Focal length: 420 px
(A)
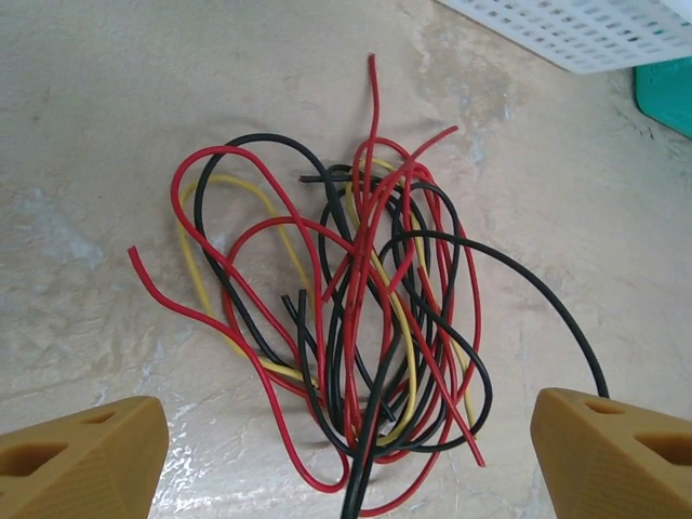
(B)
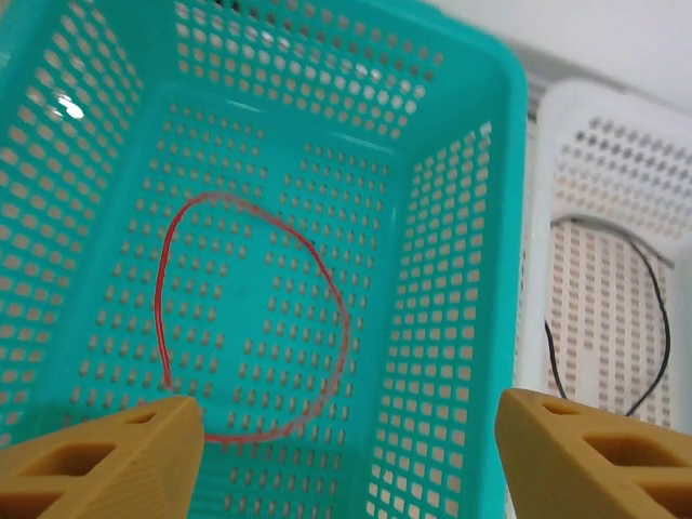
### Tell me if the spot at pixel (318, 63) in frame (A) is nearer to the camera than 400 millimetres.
yes

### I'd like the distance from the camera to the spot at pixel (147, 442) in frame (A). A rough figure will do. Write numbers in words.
eighty-eight millimetres

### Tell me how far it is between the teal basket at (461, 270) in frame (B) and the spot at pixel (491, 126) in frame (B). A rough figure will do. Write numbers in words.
ninety millimetres

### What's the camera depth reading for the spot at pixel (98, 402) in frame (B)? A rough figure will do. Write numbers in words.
two hundred forty-one millimetres

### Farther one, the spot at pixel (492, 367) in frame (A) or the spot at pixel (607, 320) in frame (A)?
the spot at pixel (607, 320) in frame (A)

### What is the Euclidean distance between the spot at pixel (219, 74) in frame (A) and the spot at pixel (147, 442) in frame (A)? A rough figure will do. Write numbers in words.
one hundred sixty-one millimetres

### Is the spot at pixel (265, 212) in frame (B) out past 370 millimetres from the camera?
no

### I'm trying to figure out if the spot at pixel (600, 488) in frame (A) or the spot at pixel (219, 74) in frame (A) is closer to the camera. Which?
the spot at pixel (600, 488) in frame (A)

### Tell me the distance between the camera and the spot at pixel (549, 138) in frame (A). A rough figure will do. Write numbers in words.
two hundred ninety-nine millimetres

